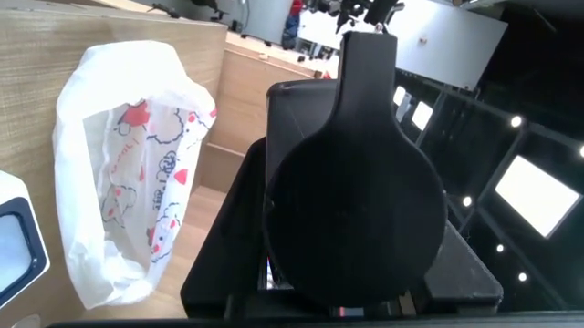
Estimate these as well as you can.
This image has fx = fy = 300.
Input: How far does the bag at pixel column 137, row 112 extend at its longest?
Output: 0.327 m.
